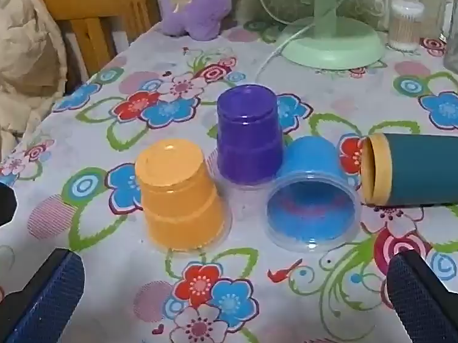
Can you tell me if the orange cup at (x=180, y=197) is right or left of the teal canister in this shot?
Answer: Left.
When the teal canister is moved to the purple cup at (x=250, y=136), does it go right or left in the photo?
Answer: Left.
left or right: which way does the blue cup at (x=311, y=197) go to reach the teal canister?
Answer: Right.
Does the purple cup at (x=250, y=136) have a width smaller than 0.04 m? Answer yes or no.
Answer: No.
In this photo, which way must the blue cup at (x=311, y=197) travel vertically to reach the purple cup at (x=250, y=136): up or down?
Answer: Up.
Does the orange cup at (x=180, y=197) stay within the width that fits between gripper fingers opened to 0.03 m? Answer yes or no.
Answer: No.
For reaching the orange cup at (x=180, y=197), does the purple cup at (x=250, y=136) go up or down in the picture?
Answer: Down.
